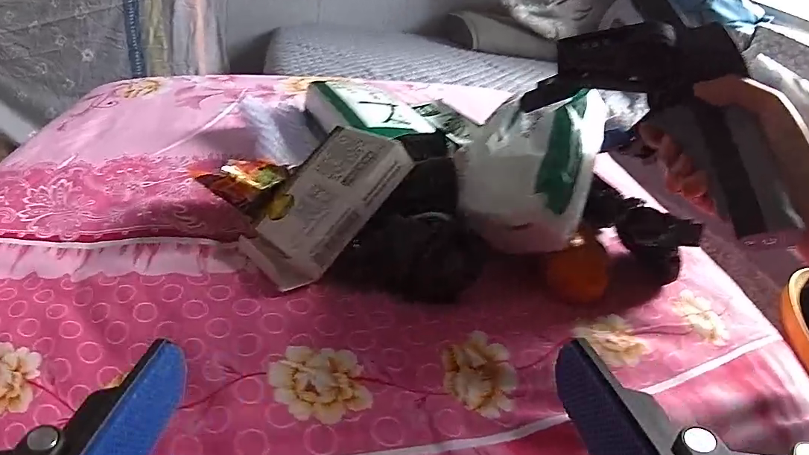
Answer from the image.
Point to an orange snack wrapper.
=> (x=249, y=182)
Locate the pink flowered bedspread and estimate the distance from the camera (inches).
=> (x=342, y=383), 8.1 in
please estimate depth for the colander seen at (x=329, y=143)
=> I'd need a view that shows the colander, and this one doesn't.
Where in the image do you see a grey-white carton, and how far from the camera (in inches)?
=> (x=331, y=204), 10.6 in
